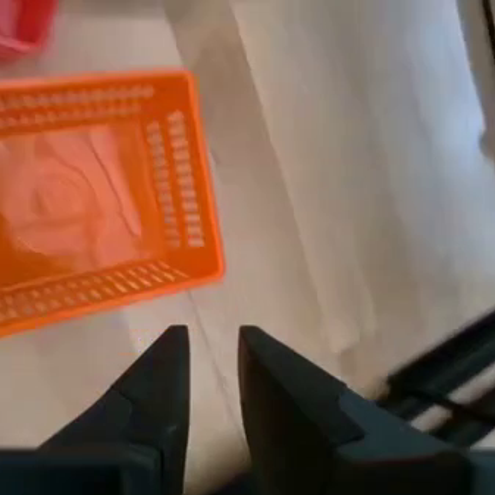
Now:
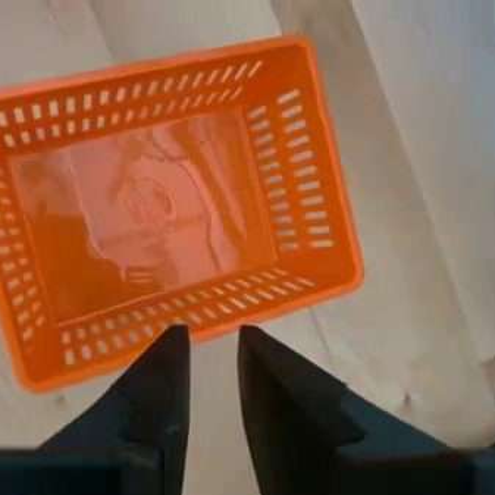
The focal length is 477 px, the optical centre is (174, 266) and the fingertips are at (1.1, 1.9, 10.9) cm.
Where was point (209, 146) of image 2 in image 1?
[111, 151]
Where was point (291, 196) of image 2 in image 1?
[175, 200]
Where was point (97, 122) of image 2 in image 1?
[9, 122]
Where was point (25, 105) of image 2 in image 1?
out of view
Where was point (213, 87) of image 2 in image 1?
[113, 103]
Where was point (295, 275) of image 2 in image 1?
[174, 267]
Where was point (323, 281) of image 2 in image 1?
[194, 273]
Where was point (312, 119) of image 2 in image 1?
[191, 138]
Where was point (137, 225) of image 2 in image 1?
[41, 213]
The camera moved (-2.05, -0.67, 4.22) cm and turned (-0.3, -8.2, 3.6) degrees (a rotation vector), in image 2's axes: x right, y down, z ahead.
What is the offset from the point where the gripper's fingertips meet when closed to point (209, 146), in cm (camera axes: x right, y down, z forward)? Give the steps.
Match in image 1: (111, 151)
Lens distortion: small
Without the rotation = (111, 151) rotated by (0.3, 8.2, -3.6) degrees = (172, 151)
Disparity in x = 172 − 209 = -37 px
Pixels from centre = 172 − 174 = -2 px
Depth = (focal length × move right − pixels from centre × move ahead) ÷ disparity = (477 × (-2.05) − (-2) × 4.22) ÷ (-37) = (-977.85 − (-8.44)) ÷ (-37) = -969.41 ÷ (-37) = 26.2 cm
Right of the camera = (x − centre x) × depth ÷ focal length = (209 − 174) × 26.2 ÷ 477 = 1.9 cm
Down from the camera = (y − centre y) × depth ÷ focal length = (146 − 266) × 26.2 ÷ 477 = -6.6 cm
Offset = (right, down, depth) − fingertips = (1.9, -6.6, 26.2) − (1.1, 1.9, 10.9) = (0.8, -8.5, 15.3) cm
Is that point where the fingertips would close? no
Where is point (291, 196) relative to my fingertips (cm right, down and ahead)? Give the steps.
Match in image 1: (175, 200)
Lens distortion: small
Without the rotation = (175, 200) rotated by (0.3, 8.2, -3.6) degrees = (239, 195)
Disparity in x = 239 − 291 = -52 px
Pixels from centre = 239 − 174 = 65 px
Depth = (focal length × move right − pixels from centre × move ahead) ÷ disparity = (477 × (-2.05) − 65 × 4.22) ÷ (-52) = (-977.85 − 274.3) ÷ (-52) = -1252.15 ÷ (-52) = 24.1 cm
Right of the camera = (x − centre x) × depth ÷ focal length = (291 − 174) × 24.1 ÷ 477 = 5.9 cm
Down from the camera = (y − centre y) × depth ÷ focal length = (196 − 266) × 24.1 ÷ 477 = -3.5 cm
Offset = (right, down, depth) − fingertips = (5.9, -3.5, 24.1) − (1.1, 1.9, 10.9) = (4.8, -5.4, 13.2) cm
Is that point where the fingertips would close? no
